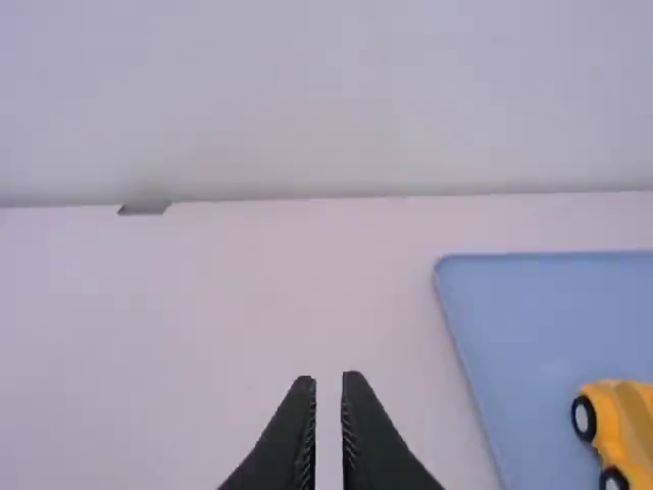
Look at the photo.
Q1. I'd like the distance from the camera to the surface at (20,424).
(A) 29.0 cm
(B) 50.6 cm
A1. A

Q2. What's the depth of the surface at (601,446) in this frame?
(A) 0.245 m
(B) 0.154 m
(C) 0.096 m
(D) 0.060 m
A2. A

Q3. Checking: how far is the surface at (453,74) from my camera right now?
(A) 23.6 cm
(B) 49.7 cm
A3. B

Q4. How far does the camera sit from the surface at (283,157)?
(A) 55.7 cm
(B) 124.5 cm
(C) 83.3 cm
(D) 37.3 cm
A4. A

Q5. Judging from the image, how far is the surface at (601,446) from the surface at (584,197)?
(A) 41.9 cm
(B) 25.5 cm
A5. A

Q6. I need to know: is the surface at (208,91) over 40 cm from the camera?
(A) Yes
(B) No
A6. A

